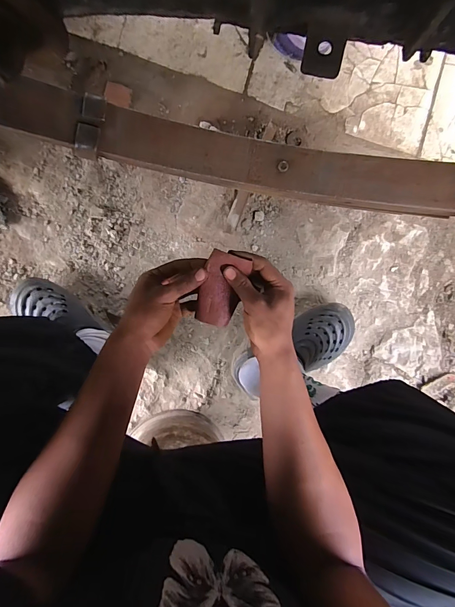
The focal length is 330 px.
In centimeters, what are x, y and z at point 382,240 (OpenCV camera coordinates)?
(32.8, -13.5, 70.6)

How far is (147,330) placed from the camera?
1.314 feet

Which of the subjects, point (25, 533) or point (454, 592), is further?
point (454, 592)

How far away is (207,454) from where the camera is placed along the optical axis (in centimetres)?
49.5

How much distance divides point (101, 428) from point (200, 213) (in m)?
0.438

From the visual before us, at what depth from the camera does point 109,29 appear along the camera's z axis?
0.619m

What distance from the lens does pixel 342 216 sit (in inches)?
27.19

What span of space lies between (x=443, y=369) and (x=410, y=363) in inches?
3.69

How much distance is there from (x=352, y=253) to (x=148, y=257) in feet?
1.394

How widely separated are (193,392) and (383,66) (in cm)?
80.6

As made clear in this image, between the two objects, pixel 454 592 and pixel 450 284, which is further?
pixel 450 284

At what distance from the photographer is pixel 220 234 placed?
675 mm

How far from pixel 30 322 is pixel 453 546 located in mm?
627

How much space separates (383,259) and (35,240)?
72.0 centimetres

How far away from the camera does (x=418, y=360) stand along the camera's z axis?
0.753 m

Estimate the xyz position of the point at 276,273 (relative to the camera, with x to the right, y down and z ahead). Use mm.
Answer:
(63, -40, 435)

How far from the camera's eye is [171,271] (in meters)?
0.442

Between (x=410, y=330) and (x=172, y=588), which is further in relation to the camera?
(x=410, y=330)

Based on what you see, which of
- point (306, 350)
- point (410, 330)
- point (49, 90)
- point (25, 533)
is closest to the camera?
point (25, 533)

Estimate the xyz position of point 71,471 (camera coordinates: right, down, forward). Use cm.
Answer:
(-16.0, 17.0, 34.9)

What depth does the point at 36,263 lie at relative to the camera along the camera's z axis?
2.180 ft

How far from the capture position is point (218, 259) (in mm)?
424

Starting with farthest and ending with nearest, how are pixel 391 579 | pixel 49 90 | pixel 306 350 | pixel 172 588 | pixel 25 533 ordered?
pixel 306 350 → pixel 391 579 → pixel 49 90 → pixel 25 533 → pixel 172 588
